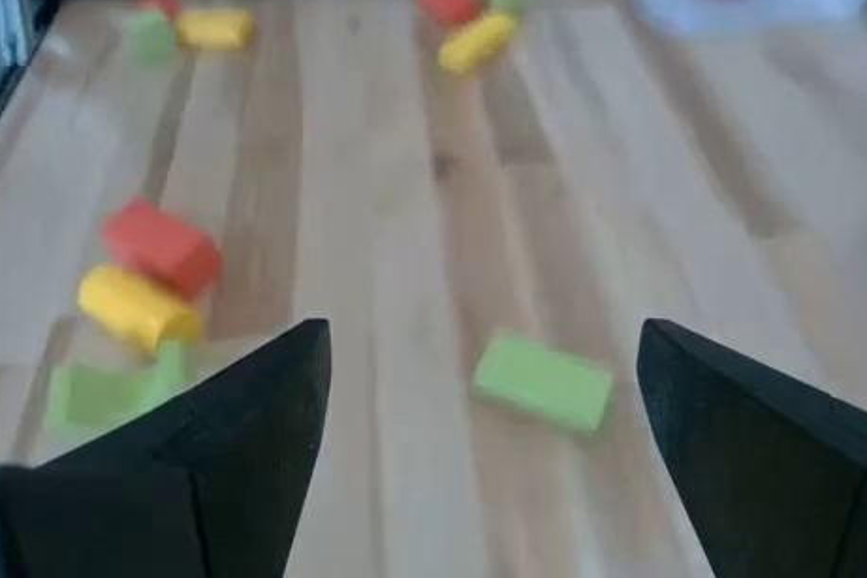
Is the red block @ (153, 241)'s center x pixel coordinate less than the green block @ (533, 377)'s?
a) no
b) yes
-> b) yes
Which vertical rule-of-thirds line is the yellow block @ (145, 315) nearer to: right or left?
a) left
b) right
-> a) left
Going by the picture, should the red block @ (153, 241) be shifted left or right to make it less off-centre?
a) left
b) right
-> b) right
